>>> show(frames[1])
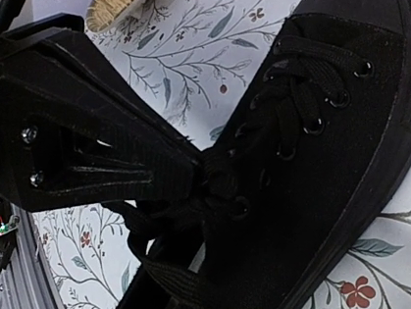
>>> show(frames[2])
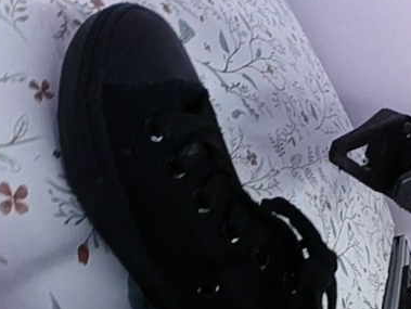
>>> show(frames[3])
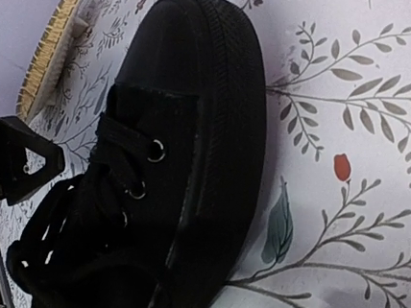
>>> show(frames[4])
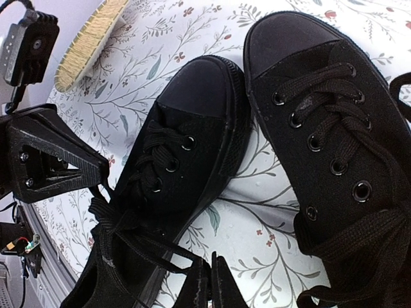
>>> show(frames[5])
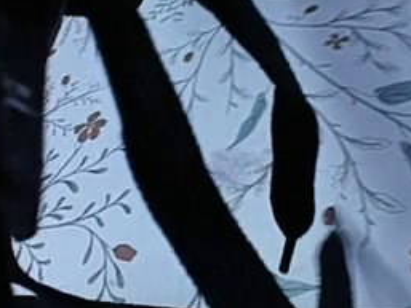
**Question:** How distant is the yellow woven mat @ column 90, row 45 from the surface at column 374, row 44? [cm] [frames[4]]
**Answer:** Best guess: 44 cm.

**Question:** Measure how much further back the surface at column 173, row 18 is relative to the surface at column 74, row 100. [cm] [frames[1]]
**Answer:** The surface at column 173, row 18 sits 22 cm further back.

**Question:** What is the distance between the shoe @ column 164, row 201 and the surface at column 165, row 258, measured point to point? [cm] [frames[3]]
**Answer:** I get 2 cm.

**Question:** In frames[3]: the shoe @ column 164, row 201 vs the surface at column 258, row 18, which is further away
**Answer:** The surface at column 258, row 18 is more distant.

